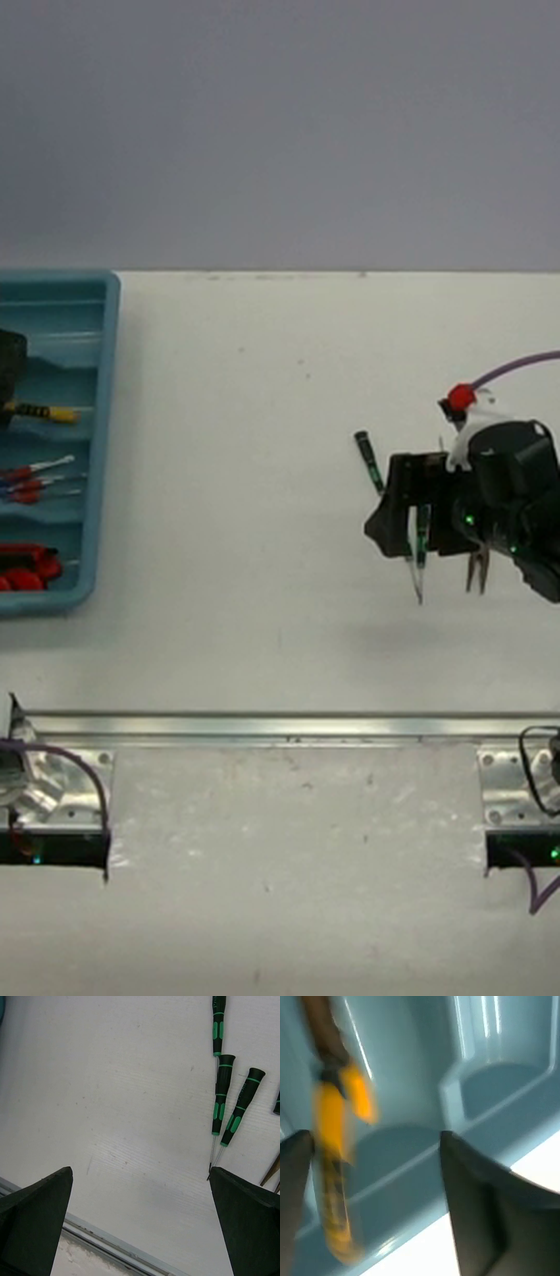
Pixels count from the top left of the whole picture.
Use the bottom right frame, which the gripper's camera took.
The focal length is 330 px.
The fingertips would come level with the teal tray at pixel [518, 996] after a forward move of 0.15 metres.
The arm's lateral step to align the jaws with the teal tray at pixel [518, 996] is 0.11 metres right.
